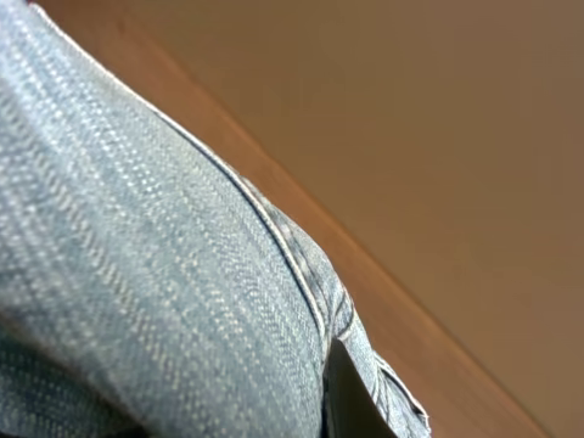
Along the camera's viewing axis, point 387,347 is 458 mm out.
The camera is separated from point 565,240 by 397 mm.
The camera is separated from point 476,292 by 485 mm.
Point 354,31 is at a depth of 335 mm.
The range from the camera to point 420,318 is 529 mm.
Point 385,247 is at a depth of 486 mm.
